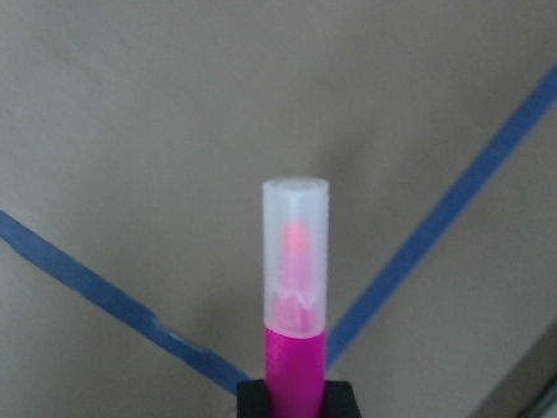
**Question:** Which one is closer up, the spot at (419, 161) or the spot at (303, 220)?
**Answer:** The spot at (303, 220)

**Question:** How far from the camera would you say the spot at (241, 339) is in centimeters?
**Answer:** 22.7 centimetres

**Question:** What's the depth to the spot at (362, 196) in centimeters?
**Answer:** 22.2 centimetres

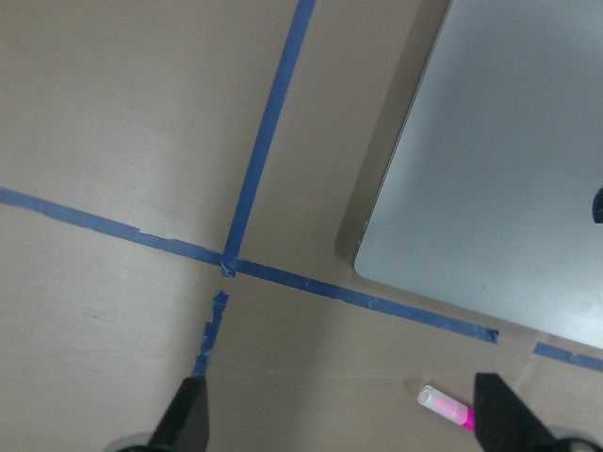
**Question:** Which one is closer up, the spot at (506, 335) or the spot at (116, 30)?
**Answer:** The spot at (116, 30)

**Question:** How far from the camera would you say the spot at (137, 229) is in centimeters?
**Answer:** 29.3 centimetres

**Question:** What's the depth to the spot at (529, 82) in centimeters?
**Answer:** 27.8 centimetres

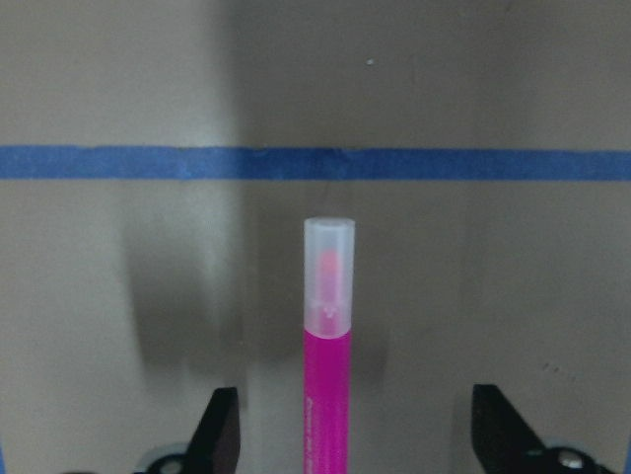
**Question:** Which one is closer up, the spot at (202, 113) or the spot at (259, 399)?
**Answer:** The spot at (202, 113)

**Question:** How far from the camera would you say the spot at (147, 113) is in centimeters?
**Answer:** 13.5 centimetres

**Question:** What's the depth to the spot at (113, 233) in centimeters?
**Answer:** 14.3 centimetres

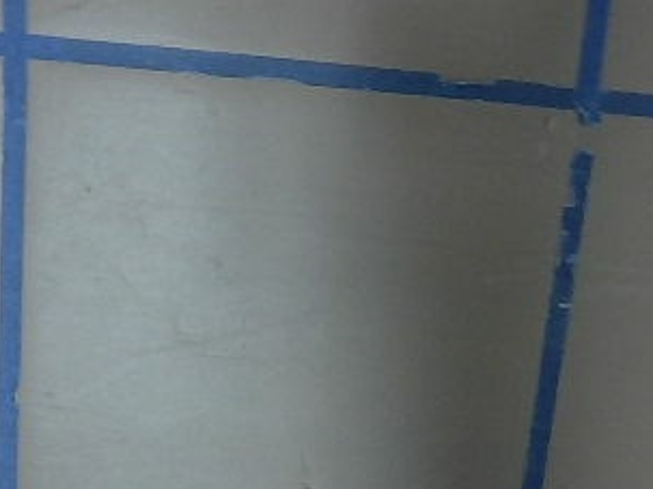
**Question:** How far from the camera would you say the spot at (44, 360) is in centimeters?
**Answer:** 44.8 centimetres

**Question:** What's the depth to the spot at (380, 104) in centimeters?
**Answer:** 42.0 centimetres

